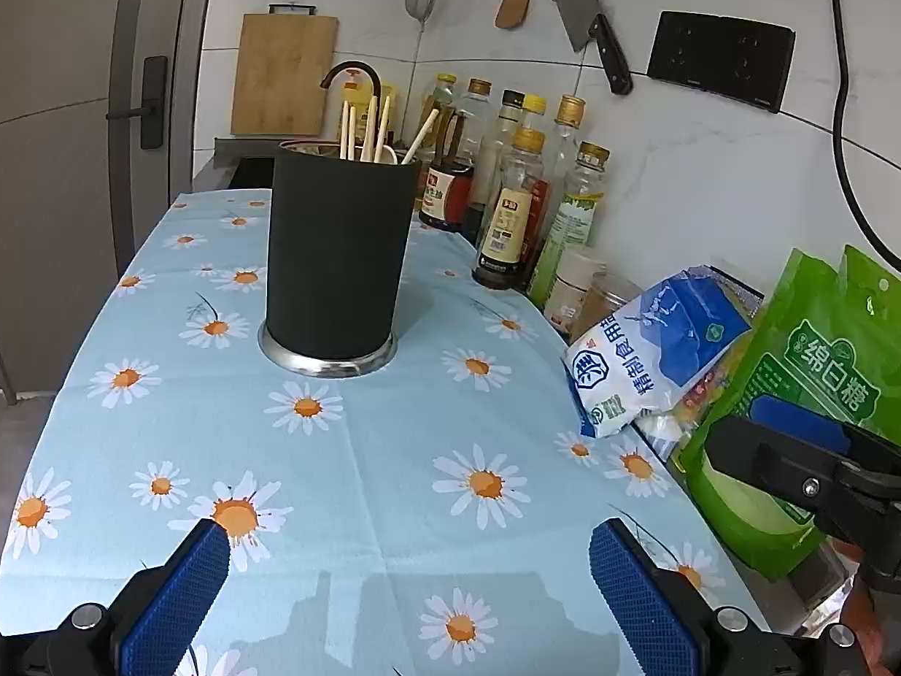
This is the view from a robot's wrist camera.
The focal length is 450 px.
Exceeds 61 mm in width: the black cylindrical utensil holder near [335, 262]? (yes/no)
yes
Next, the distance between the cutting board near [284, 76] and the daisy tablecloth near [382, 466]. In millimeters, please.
1170 mm
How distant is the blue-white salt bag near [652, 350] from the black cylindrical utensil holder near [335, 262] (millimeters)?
267 mm
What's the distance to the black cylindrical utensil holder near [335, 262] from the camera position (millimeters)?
296 mm
